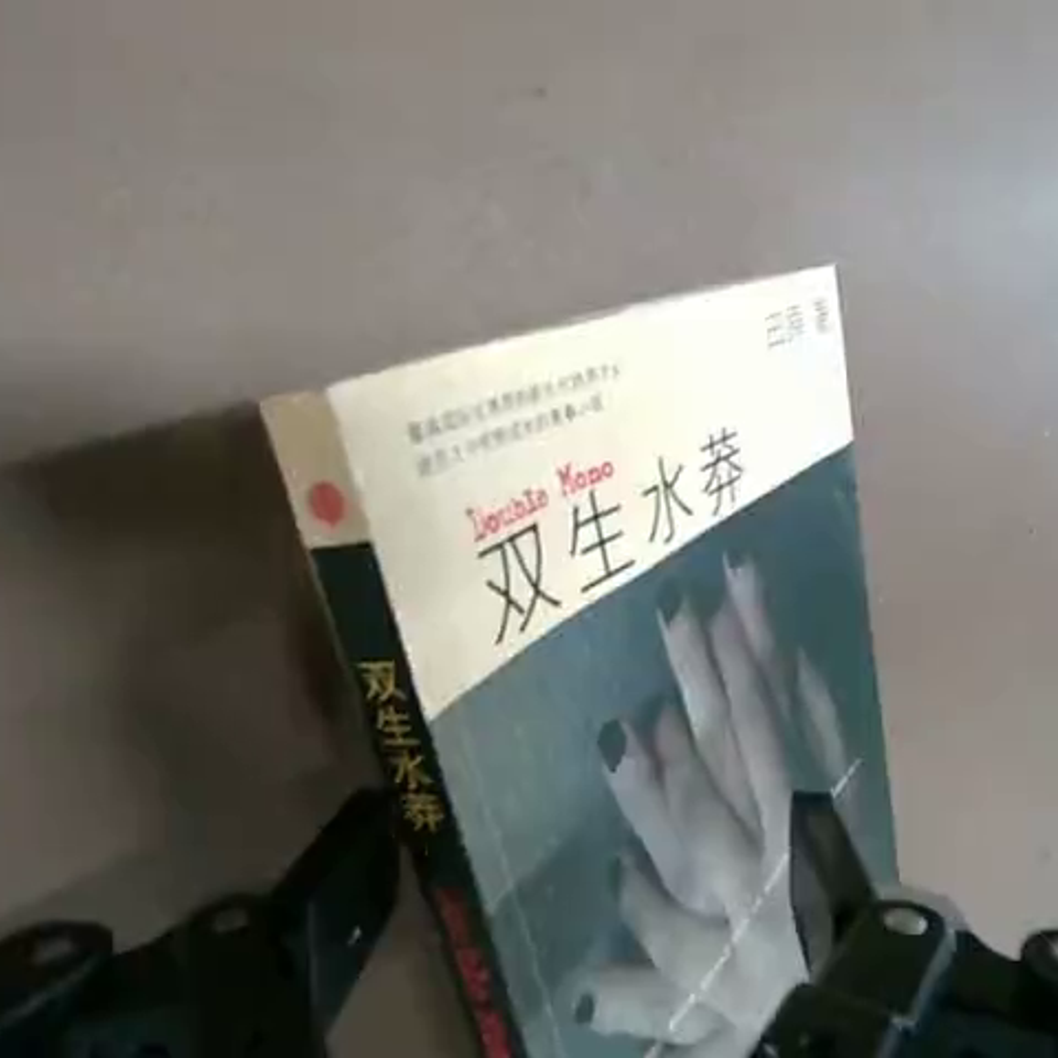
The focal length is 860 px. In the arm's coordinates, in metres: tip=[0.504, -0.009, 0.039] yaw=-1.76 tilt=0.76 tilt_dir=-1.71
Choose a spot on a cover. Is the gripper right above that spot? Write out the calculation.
Cover: pixel (640, 642)
Going straight down, the gripper lands at: (592, 815)
Offset right in the image ≈ 0.017 m
Offset up in the image ≈ 0.030 m
Image right, in the arm's axes = (cos(yaw), sin(yaw)) = (cos(-1.76), sin(-1.76)) = (-0.188, -0.982)
Image up, in the arm's axes = (-sin(yaw), cos(yaw)) = (0.982, -0.188)
Move = offset right · image right + offset up · image up = 0.017 · (-0.188, -0.982) + 0.030 · (0.982, -0.188) = (0.026, -0.022) m
Goal = tip + move = (0.504, -0.009) + (0.026, -0.022) = (0.530, -0.031) m
Distance to move = √(0.026² + (-0.022)²) = 0.034 m
Lined up (within 0.02 m)? 0.034 ≥ 0.02, so no
